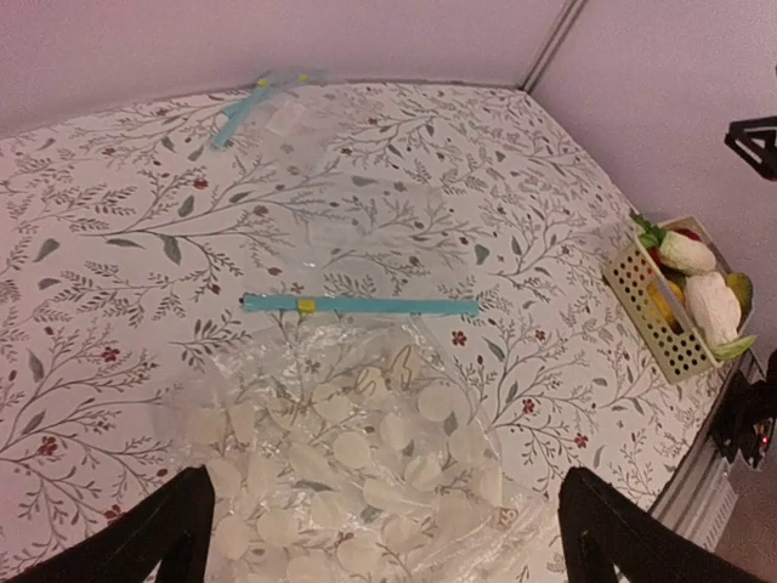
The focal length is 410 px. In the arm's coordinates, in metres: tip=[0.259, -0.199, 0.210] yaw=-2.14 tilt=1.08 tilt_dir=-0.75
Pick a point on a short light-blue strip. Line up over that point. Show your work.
Short light-blue strip: at (255, 303)
Where the gripper would land: (291, 517)
Gap right in the picture ≈ -0.048 m
Gap up in the picture ≈ 0.173 m
Picture right, in the arm's axes = (cos(yaw), sin(yaw)) = (cos(-2.14), sin(-2.14)) = (-0.539, -0.842)
Picture up, in the arm's axes = (-sin(yaw), cos(yaw)) = (0.842, -0.539)
Move = gap right × picture right + gap up × picture up = -0.048 × (-0.539, -0.842) + 0.173 × (0.842, -0.539) = (0.172, -0.053) m
Target = tip + move = (0.259, -0.199) + (0.172, -0.053) = (0.431, -0.252) m
Distance to move = √(0.172² + (-0.053)²) = 0.180 m
Lined up to begin with (within 0.02 m)? 0.180 ≥ 0.02, so no
